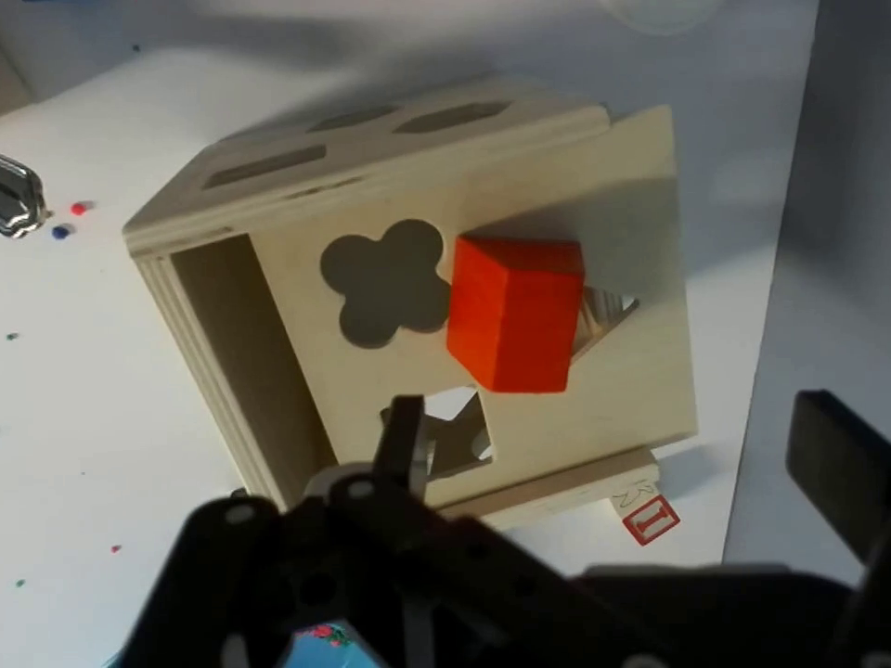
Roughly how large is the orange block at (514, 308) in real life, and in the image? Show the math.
Physical size ≈ 4.6 cm
Opposite edges: (507, 392), (521, 240)
Apparent size = √((521 − 507)² + (392 − 240)²) = 153 px
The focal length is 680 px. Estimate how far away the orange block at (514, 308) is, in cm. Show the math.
Depth = focal length × physical size ÷ apparent size = 680 × 4.6 ÷ 153 = 20.4 cm
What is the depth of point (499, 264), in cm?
19.1
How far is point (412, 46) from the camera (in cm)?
30.6
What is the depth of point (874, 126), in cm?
30.7
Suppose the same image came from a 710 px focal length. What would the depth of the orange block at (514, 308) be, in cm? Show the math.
Depth = focal length × physical size ÷ apparent size = 710 × 4.6 ÷ 153 = 21.3 cm
